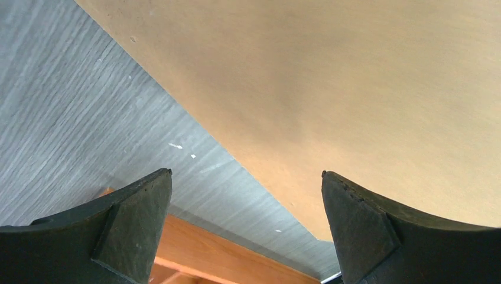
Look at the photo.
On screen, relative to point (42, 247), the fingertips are higher.
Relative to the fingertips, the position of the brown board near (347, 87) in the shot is higher.
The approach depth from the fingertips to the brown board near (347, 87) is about 7.0 cm.
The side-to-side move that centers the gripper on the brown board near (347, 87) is 7.4 cm right.
